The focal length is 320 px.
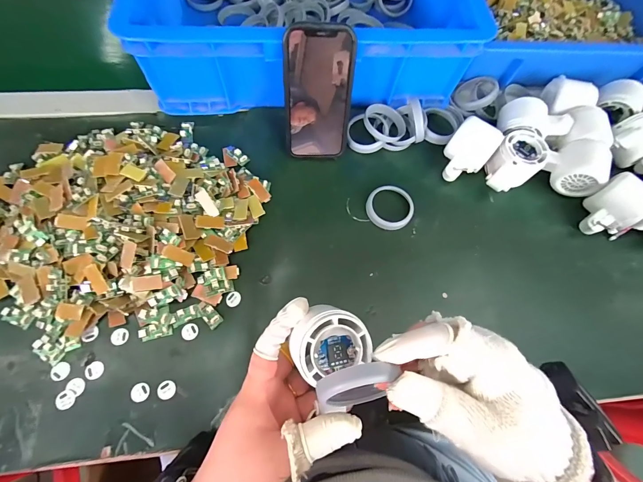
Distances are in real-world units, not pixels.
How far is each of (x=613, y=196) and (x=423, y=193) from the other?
0.219 metres

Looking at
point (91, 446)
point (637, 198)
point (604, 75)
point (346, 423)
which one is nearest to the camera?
point (346, 423)

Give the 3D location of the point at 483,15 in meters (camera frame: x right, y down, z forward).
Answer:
(0.191, -0.266, 0.375)

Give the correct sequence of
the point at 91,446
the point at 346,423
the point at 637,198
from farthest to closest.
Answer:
the point at 637,198, the point at 91,446, the point at 346,423

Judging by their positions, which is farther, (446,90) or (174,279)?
(446,90)

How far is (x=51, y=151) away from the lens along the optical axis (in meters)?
0.406

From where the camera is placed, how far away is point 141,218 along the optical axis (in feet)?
1.177

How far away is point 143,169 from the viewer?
1.236 ft

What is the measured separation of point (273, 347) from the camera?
24.8cm

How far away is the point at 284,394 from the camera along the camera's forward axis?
0.261 m

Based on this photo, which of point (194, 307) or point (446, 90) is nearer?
point (194, 307)

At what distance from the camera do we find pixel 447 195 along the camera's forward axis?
0.430 metres

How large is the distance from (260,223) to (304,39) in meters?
0.203

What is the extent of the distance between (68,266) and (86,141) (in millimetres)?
177

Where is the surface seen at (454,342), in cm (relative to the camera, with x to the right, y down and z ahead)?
(8.1, 6.2, 19.4)

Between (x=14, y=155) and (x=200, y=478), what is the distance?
0.461 meters

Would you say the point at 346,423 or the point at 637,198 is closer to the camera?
the point at 346,423

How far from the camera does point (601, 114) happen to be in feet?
1.392

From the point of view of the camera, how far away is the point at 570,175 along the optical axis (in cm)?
40.5

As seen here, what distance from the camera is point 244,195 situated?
39.2 cm

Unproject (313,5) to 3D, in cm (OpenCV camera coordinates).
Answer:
(-1.3, -36.4, 49.1)

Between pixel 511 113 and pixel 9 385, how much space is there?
0.649 metres

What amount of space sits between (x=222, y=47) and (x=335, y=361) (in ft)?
1.143
